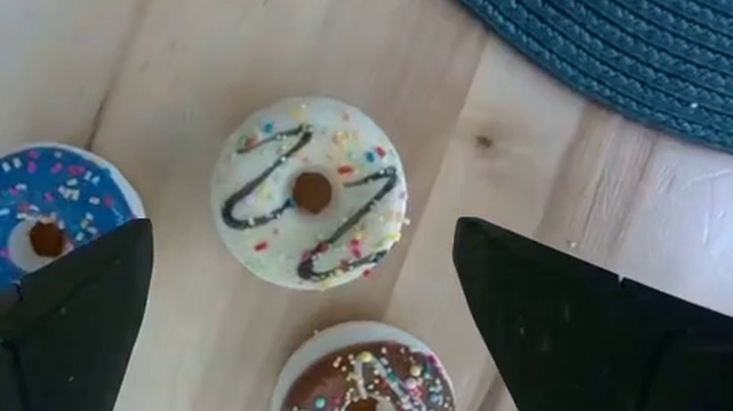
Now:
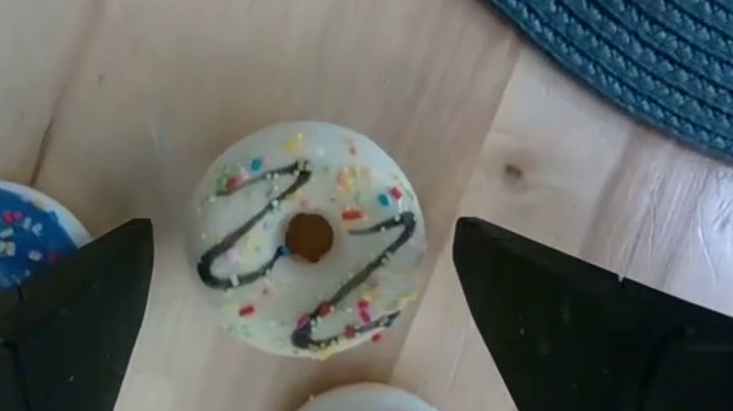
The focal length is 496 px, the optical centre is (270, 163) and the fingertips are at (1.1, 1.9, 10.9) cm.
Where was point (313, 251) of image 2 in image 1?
[316, 205]
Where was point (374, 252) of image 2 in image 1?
[363, 200]
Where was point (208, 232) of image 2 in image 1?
[230, 182]
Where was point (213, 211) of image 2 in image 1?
[234, 165]
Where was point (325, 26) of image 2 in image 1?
[325, 20]
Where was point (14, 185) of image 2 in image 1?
[75, 148]
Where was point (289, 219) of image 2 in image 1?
[295, 175]
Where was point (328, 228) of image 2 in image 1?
[327, 183]
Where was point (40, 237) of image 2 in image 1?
[97, 187]
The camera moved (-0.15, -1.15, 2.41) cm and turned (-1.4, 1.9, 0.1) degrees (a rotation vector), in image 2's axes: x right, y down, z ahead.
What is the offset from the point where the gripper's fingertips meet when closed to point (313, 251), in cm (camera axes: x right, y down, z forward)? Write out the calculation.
In image 1: (316, 205)
Lens distortion: small
With the camera's turn undone = (316, 205) rotated by (1.4, -1.9, -0.1) degrees = (299, 193)
Disparity in y = 193 - 251 = -58 px
Pixels from centre = 193 - 163 = 30 px
Depth = (focal length · move down - pixels from centre · move ahead) / disparity = (496 · (-1.15) - 30 · 2.41) / (-58) = (-570.4 - 72.3) / (-58) = -642.7 / (-58) = 11.1 cm
Right of the camera = (x - centre x) · depth / focal length = (313 - 270) · 11.1 / 496 = 1.0 cm
Down from the camera = (y - centre y) · depth / focal length = (251 - 163) · 11.1 / 496 = 2.0 cm
Offset = (right, down, depth) - fingertips = (1.0, 2.0, 11.1) - (1.1, 1.9, 10.9) = (-0.1, 0.1, 0.2) cm
Would closing now pinch that exact spot? yes
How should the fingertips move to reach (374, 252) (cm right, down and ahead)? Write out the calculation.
In image 1: (363, 200)
Lens distortion: small
With the camera's turn undone = (363, 200) rotated by (1.4, -1.9, -0.1) degrees = (346, 188)
Disparity in y = 188 - 252 = -64 px
Pixels from centre = 188 - 163 = 25 px
Depth = (focal length · move down - pixels from centre · move ahead) / disparity = (496 · (-1.15) - 25 · 2.41) / (-64) = (-570.4 - 60.25) / (-64) = -630.65 / (-64) = 9.9 cm
Right of the camera = (x - centre x) · depth / focal length = (374 - 270) · 9.9 / 496 = 2.1 cm
Down from the camera = (y - centre y) · depth / focal length = (252 - 163) · 9.9 / 496 = 1.8 cm
Offset = (right, down, depth) - fingertips = (2.1, 1.8, 9.9) - (1.1, 1.9, 10.9) = (1.0, -0.1, -1.0) cm
Would closing now pinch that exact spot? yes
